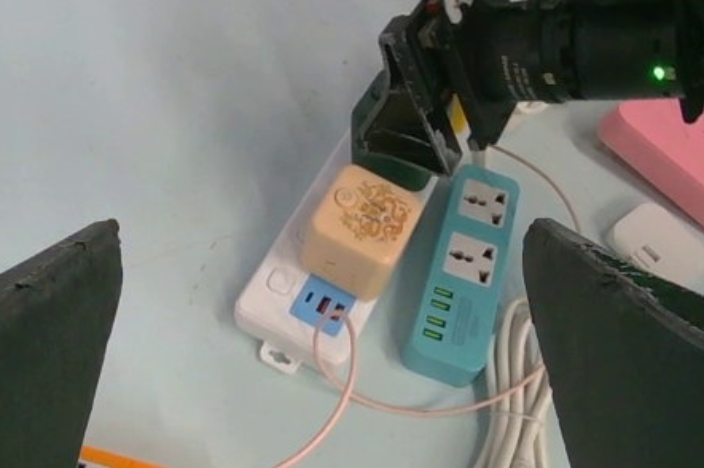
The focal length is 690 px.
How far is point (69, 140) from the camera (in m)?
0.53
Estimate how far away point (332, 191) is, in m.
0.42
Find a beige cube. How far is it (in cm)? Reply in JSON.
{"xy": [368, 230], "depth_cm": 40.6}
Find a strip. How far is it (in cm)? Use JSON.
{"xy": [285, 304], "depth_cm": 43.2}
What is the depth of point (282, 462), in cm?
40.6
